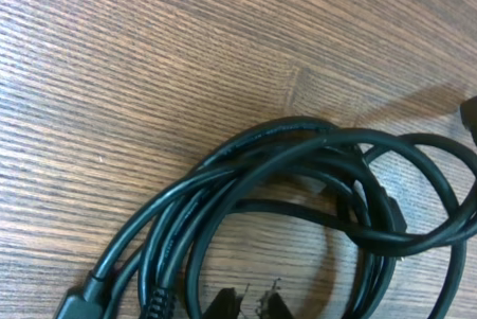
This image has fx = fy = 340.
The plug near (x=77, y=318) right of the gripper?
Nope.
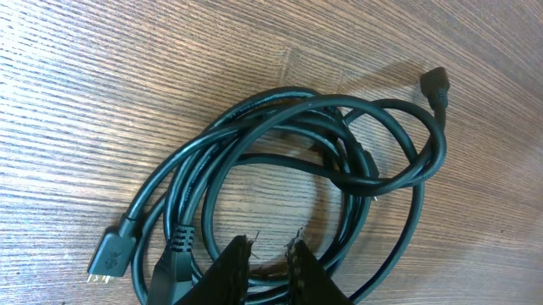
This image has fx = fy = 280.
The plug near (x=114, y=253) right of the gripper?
Nope.
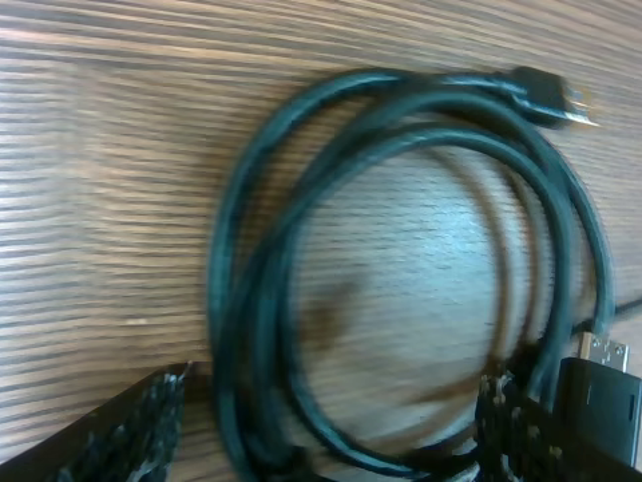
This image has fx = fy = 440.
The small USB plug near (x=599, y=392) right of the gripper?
Yep.
